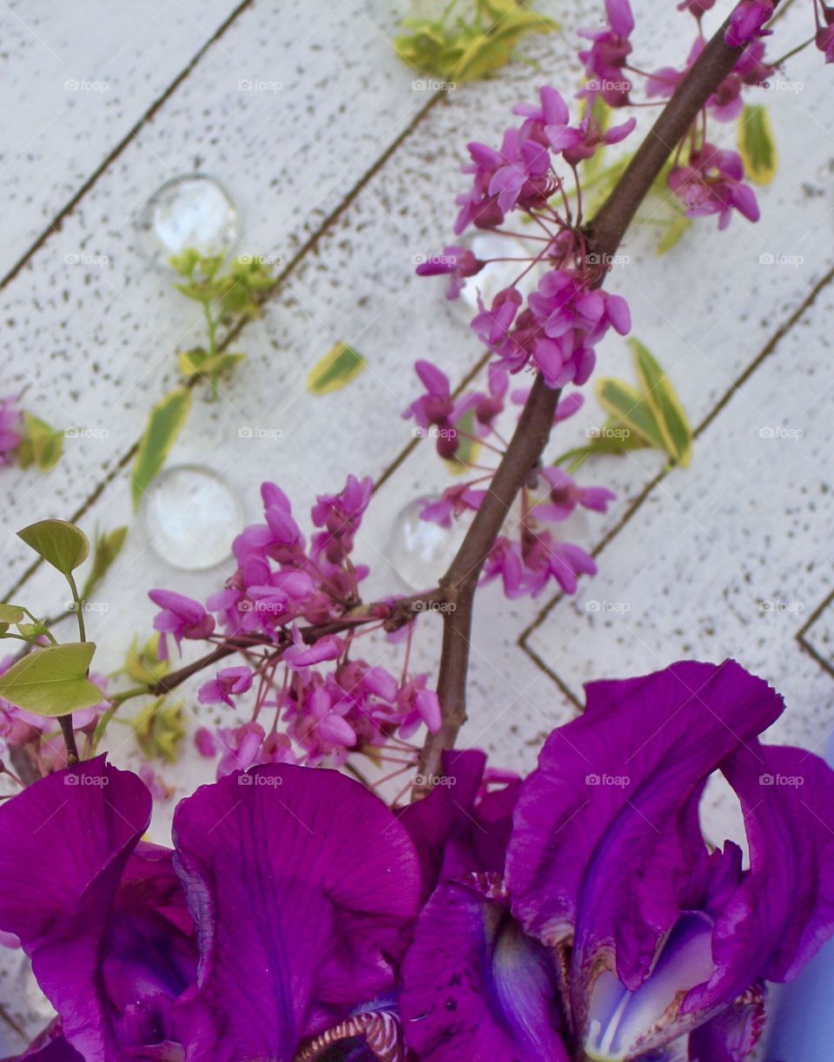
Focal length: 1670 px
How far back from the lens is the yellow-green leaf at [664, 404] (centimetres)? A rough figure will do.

Depth: 33cm.

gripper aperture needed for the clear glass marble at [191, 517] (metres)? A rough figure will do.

Close to 0.02m.

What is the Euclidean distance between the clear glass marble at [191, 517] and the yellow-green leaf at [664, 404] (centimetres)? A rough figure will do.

That's roughly 10cm.

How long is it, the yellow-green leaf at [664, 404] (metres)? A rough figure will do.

About 0.03m, I think.

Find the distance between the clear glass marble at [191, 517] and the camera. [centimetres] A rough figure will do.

It's about 34cm away.

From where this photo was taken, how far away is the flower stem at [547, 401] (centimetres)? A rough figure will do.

Looks like 27cm.

